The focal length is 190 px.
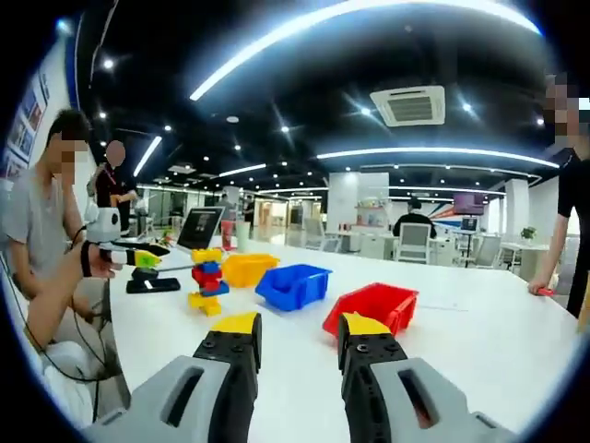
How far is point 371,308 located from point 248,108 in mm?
3251

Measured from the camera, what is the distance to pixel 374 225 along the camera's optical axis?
12.675 ft

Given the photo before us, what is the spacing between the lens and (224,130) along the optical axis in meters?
3.396

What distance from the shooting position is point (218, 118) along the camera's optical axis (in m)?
2.929

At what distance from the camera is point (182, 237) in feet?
2.936

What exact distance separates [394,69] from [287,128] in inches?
89.27

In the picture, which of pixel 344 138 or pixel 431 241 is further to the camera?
pixel 344 138

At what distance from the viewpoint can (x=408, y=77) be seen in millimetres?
1558

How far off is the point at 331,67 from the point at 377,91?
612 mm

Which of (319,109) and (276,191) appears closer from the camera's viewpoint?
(319,109)

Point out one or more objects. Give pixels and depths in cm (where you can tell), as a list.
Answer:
- blue bin (293, 284)
- dark phone-like slab (154, 284): 40.9 cm
- yellow bin (249, 269): 55.3 cm
- red bin (370, 307): 38.1 cm
- laptop (197, 229): 83.8 cm

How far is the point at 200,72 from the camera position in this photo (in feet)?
5.579

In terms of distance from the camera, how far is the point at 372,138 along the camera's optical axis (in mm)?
3380

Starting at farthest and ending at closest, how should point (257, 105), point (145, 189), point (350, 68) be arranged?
1. point (145, 189)
2. point (257, 105)
3. point (350, 68)

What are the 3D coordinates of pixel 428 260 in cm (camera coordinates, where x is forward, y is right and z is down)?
(218.3, 175.9, 51.3)

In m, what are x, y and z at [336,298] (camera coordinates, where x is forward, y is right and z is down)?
(0.503, 0.103, 0.209)

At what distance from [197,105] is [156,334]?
338.1 centimetres

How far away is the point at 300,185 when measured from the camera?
15.292ft
